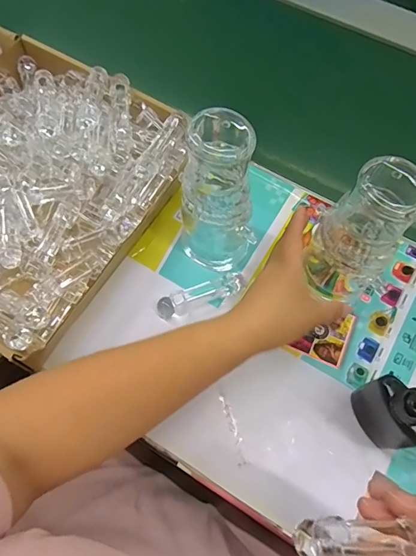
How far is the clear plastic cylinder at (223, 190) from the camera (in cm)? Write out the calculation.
Edges: (219, 107), (217, 271)
Real size ≈ 15.3 cm
Apparent size = √((219 - 217)² + (271 - 107)²) = 164 px
Focal length ≈ 420 px
Distance from the camera = focal length × real size / apparent size = 420 × 15.3 / 164 = 39.2 cm
